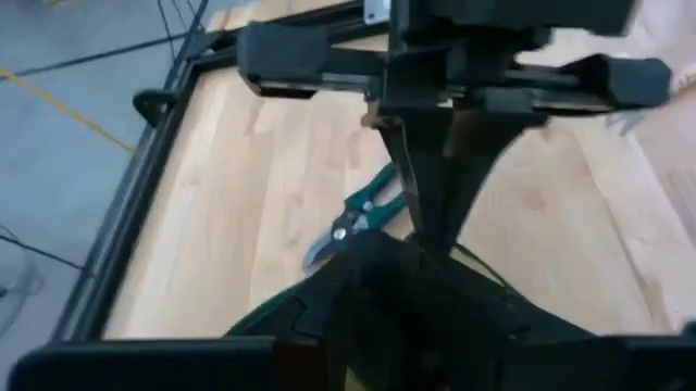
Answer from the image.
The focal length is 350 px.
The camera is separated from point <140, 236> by 41.2 centimeters.
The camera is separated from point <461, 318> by 7.5 centimeters.
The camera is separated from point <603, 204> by 29.5 centimeters.
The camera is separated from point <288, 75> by 12.6 centimeters.
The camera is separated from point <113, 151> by 202.9 centimeters.
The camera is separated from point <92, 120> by 225.5 centimeters.
